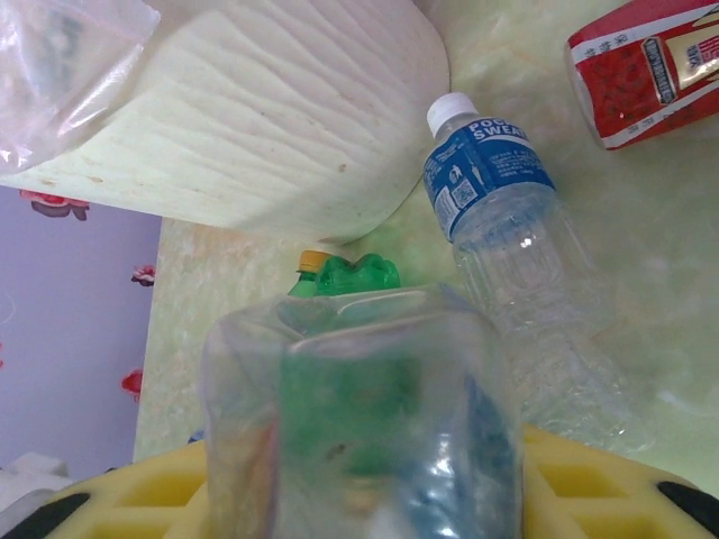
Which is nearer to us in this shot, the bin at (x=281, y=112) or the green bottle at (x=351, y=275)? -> the bin
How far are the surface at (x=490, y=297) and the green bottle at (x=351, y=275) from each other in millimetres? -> 109 mm
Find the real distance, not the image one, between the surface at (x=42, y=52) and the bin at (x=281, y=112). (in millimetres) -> 105 mm
